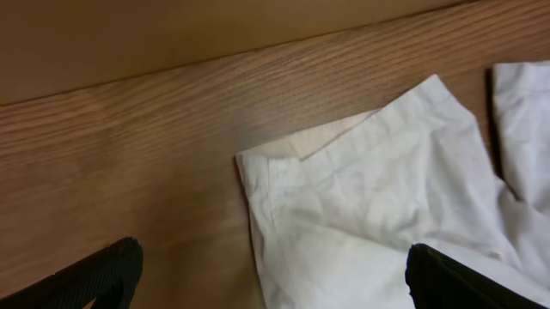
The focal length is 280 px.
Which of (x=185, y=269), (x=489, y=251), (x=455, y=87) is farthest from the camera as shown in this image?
(x=455, y=87)

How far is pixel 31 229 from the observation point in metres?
0.247

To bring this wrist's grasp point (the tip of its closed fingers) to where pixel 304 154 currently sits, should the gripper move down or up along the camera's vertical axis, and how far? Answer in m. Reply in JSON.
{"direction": "up", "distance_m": 0.034}

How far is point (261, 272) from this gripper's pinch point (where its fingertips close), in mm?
178

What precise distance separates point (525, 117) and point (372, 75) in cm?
17.6

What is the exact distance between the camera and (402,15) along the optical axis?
309 millimetres

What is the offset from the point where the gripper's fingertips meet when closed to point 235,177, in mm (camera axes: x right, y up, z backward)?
(-39, 13, -173)

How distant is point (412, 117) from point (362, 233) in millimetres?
131

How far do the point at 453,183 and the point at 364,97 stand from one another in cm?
12.7

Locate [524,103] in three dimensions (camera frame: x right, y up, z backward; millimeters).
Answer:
(274, 58, -305)

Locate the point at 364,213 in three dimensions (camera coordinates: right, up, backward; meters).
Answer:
(0.087, -0.057, -0.273)

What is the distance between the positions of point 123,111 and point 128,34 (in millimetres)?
84

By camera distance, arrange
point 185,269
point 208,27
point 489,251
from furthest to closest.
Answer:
1. point 489,251
2. point 185,269
3. point 208,27

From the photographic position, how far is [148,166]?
26.4 centimetres

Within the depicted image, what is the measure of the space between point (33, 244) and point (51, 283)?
0.251 m

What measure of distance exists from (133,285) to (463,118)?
330mm

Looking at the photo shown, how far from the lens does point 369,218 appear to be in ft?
0.893

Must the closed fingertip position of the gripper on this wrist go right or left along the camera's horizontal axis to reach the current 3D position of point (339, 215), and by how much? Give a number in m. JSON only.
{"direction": "right", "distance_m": 0.063}

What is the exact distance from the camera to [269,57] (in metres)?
0.291

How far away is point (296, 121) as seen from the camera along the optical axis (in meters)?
0.283

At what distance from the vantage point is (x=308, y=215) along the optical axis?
0.880 ft

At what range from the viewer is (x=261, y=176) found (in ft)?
0.888

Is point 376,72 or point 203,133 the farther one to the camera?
point 376,72

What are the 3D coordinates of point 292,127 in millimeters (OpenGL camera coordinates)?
(16, 28, -281)

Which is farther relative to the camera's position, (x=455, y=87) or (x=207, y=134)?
(x=455, y=87)

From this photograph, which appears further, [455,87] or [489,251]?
[455,87]

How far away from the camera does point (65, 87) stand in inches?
10.16
